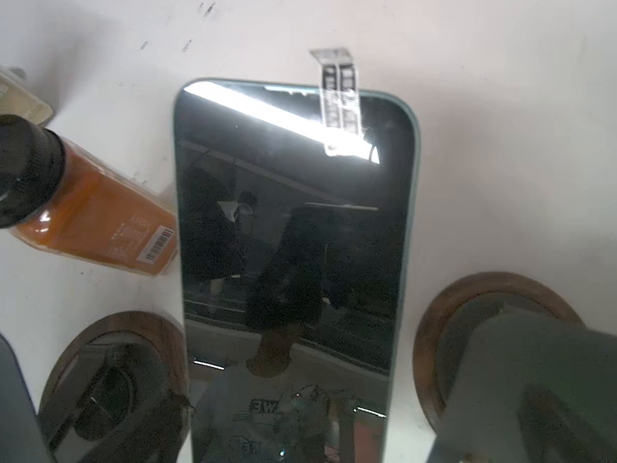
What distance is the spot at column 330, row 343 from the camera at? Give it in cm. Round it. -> ~11 cm
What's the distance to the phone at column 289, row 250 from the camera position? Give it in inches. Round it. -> ~4 in
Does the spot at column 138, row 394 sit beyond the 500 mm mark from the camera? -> No
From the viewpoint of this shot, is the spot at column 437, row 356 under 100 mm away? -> No
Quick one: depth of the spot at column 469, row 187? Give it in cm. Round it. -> ~21 cm
